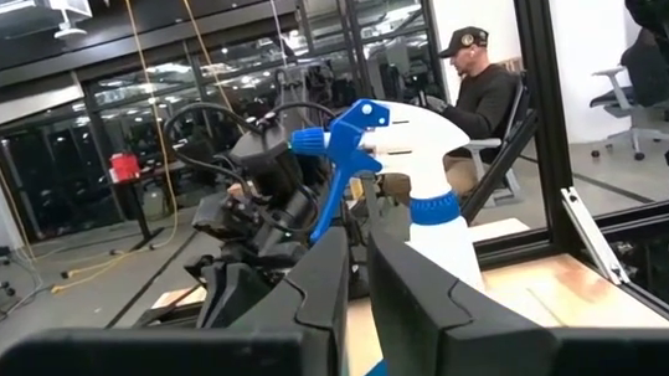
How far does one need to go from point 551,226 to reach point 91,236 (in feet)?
17.34

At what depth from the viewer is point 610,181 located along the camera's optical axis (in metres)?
3.07

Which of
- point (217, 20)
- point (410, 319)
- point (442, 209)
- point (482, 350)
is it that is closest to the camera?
point (482, 350)

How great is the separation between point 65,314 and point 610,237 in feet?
11.60

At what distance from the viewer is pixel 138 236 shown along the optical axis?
14.776 feet

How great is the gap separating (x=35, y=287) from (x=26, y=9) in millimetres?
2563

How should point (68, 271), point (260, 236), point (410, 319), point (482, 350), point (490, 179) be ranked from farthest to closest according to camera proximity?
point (68, 271)
point (490, 179)
point (260, 236)
point (410, 319)
point (482, 350)

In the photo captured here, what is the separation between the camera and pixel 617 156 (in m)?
3.53

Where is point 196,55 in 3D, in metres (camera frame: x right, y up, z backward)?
(-1.543, 1.485, -4.404)

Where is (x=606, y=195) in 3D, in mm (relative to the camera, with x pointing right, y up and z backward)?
(1888, -51, -2832)

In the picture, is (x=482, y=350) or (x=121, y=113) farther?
(x=121, y=113)

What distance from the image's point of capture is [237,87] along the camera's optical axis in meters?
4.48

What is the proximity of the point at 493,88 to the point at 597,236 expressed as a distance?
1.76 metres

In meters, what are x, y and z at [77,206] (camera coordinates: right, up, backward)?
(-3.065, -0.222, -4.679)

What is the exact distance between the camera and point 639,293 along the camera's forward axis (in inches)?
20.69

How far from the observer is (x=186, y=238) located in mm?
4088

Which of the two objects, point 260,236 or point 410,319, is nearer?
point 410,319

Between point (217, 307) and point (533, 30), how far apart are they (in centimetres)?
56.4

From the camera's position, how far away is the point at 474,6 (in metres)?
4.12

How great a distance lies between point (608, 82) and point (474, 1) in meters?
1.49

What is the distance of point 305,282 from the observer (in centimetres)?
7.3

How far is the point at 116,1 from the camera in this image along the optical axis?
4.25 meters

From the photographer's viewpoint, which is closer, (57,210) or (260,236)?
(260,236)
